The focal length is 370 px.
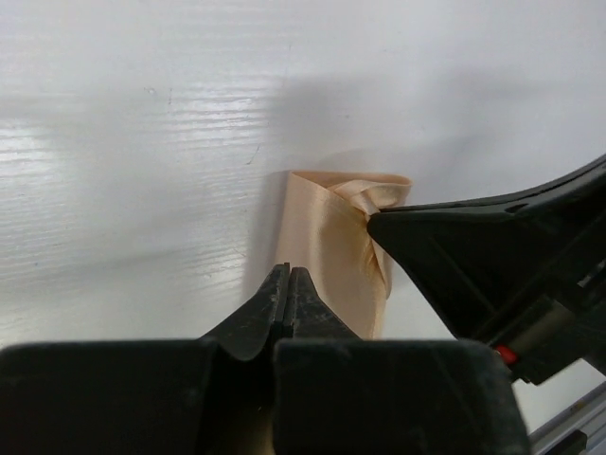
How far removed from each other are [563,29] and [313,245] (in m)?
0.29

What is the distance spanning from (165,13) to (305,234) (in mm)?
122

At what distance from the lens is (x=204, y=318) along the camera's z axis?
203mm

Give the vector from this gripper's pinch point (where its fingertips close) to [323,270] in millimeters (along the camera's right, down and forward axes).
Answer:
(15, 4, 50)

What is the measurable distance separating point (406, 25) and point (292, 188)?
0.419ft

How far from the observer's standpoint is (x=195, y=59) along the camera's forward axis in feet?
0.57

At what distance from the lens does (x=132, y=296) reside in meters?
0.18

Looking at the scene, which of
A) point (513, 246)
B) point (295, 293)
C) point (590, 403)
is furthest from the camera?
point (590, 403)

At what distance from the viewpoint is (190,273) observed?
0.639 feet

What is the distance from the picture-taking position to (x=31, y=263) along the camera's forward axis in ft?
0.53

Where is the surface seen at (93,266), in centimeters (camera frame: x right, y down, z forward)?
(-9.9, 1.6, 17.2)

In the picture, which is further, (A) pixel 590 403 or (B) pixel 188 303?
(A) pixel 590 403

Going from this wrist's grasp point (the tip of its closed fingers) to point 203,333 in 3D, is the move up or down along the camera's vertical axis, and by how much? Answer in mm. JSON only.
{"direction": "down", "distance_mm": 39}

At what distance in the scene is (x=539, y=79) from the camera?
0.30 meters

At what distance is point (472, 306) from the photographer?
6.59 inches

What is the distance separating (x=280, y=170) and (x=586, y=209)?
0.459 ft

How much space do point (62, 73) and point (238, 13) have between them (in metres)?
0.08

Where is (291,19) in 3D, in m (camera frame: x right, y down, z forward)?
(-0.008, -0.112, 0.193)

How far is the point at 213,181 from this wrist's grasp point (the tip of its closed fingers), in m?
0.07

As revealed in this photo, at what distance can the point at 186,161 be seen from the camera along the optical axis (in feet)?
0.60

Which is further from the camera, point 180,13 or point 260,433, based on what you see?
point 180,13

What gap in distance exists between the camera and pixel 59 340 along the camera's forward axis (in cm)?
17.7

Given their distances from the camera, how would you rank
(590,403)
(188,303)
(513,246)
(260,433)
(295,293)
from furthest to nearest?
(590,403) → (188,303) → (513,246) → (295,293) → (260,433)

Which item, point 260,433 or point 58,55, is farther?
point 58,55

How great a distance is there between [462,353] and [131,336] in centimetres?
18.9

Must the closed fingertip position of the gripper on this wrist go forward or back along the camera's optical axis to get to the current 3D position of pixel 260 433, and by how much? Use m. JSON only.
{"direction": "back", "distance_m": 0.081}

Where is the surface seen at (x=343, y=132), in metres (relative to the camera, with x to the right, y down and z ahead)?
(0.022, -0.060, 0.221)
